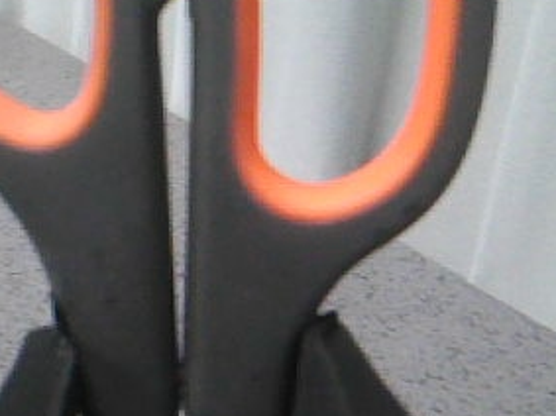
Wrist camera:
What's the distance from my viewpoint to the point at (x=364, y=77) in meters? Digits only.
0.518

Is the point at (x=519, y=118) nearer the camera than the point at (x=415, y=34), or is it the reverse?
point at (x=519, y=118)

The point at (x=230, y=324) is how far from the camera in meters? Digits only.
0.109

how far is the point at (x=136, y=411) from the point at (x=478, y=307) in real life
Measure in meters. Digits only.
0.383

